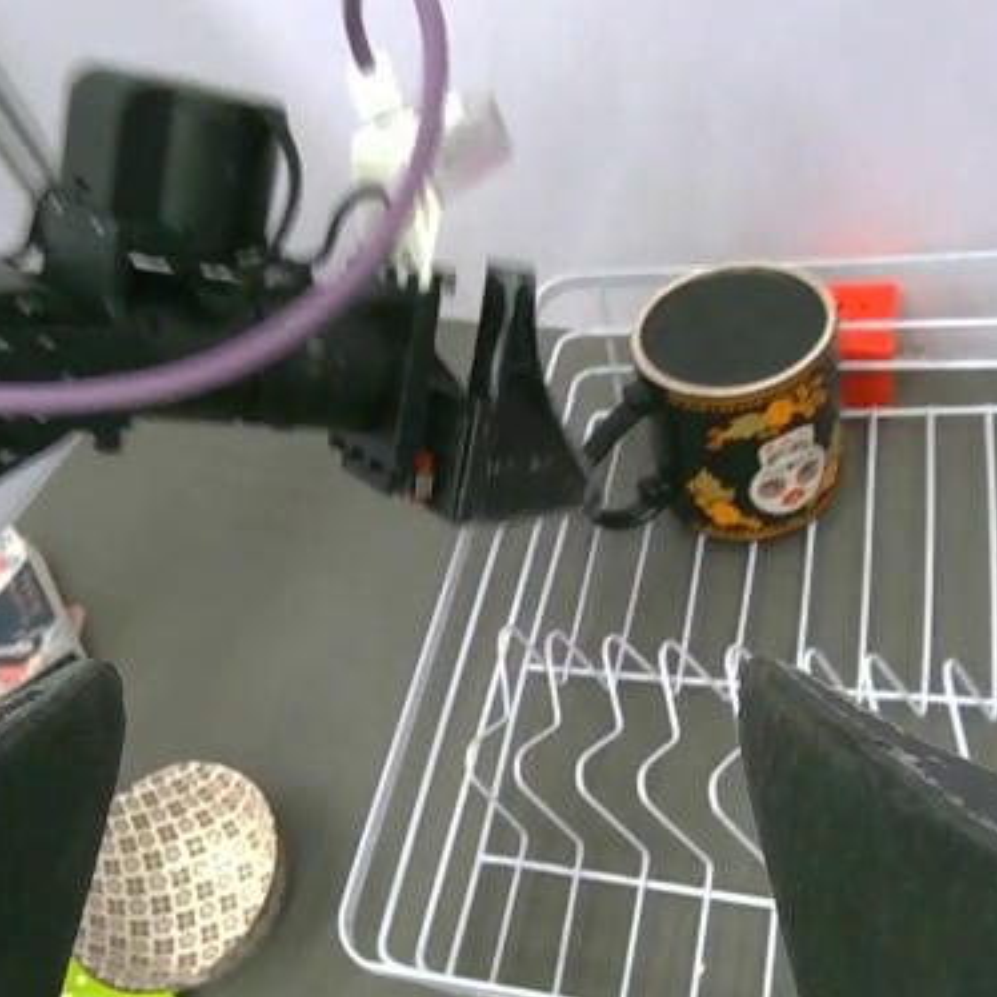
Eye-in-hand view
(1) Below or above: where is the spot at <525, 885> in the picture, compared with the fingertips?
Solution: below
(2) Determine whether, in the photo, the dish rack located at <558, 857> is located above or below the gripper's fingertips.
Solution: below
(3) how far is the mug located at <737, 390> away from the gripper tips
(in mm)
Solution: 387
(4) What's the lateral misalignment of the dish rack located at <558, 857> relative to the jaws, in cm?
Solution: right by 5.5
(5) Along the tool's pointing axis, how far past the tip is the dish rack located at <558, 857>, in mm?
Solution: 132
